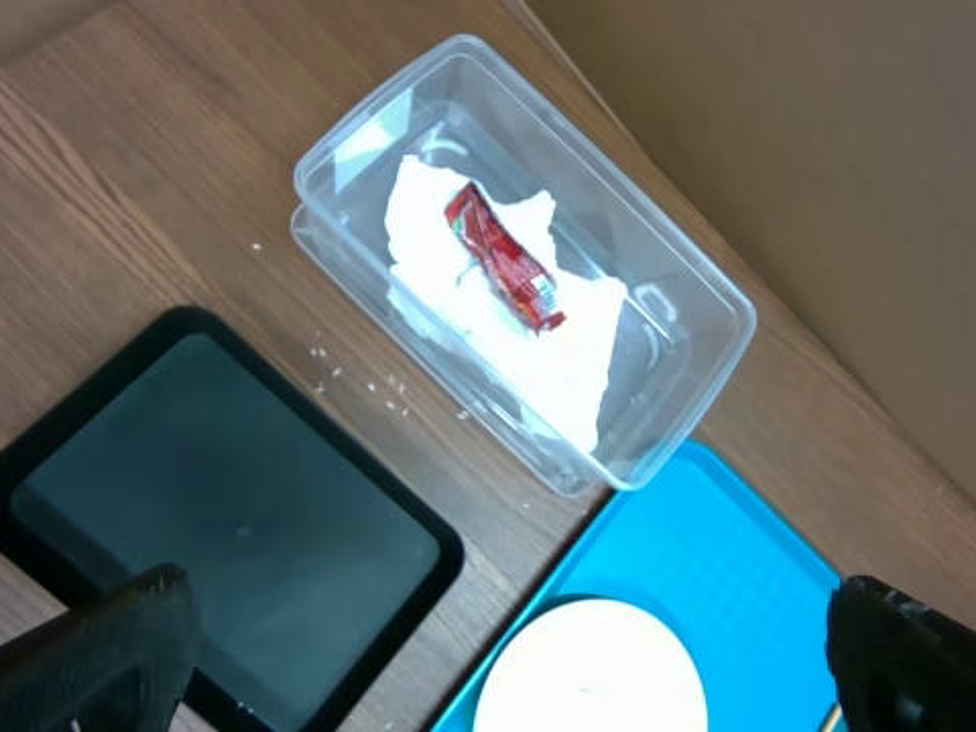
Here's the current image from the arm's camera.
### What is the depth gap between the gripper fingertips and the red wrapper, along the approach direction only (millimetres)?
437 mm

